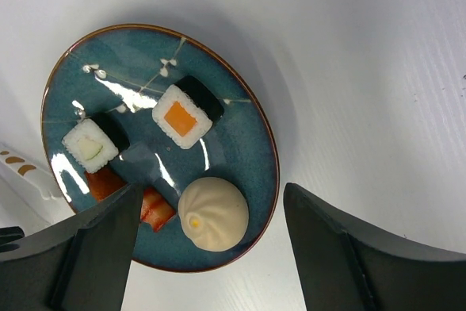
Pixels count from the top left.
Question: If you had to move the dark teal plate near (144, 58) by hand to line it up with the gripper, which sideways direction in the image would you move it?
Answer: right

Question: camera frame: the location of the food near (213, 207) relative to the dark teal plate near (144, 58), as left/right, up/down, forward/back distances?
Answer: right by 0.051 meters, then down by 0.110 meters, then back by 0.004 meters

